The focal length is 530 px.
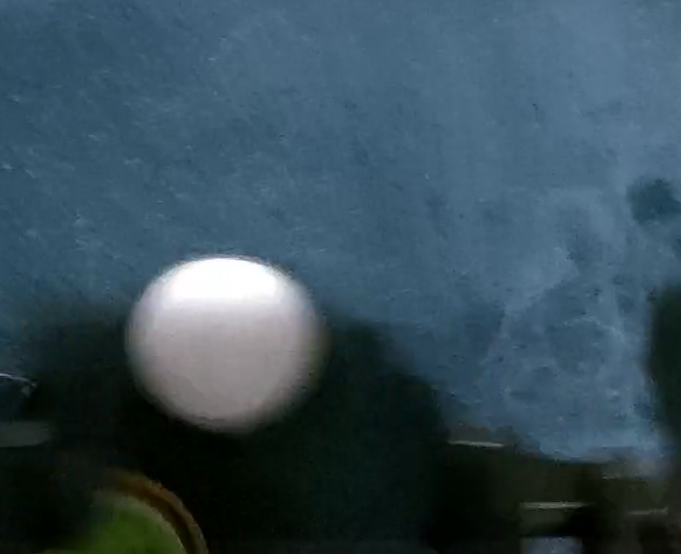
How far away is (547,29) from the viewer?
0.177 meters

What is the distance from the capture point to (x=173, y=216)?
128mm

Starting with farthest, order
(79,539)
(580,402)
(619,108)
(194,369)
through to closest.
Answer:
(619,108) → (580,402) → (194,369) → (79,539)

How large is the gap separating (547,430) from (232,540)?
8.0 cm

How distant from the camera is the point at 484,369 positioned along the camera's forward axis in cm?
12.8

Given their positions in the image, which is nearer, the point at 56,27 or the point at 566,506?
the point at 566,506

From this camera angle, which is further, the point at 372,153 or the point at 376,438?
the point at 372,153

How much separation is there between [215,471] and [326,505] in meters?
0.026

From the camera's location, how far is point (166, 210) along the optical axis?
12.8 cm

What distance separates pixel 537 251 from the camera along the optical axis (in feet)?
0.466

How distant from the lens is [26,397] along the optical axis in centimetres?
10.7

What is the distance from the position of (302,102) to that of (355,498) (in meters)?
0.107

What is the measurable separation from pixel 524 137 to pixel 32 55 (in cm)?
15.9

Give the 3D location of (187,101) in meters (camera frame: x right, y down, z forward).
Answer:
(-0.043, -0.050, 0.139)

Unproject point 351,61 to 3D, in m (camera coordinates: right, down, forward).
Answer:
(0.005, -0.066, 0.154)

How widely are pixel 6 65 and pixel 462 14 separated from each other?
160mm

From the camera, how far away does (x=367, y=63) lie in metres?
0.154

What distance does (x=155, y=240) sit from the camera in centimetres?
12.5

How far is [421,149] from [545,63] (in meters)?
0.068

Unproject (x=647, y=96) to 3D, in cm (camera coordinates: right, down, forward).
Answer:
(12.5, -6.5, 17.5)

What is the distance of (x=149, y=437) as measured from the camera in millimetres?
111

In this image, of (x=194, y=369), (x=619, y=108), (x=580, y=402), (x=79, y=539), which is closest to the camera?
(x=79, y=539)

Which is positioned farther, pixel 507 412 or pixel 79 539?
pixel 507 412
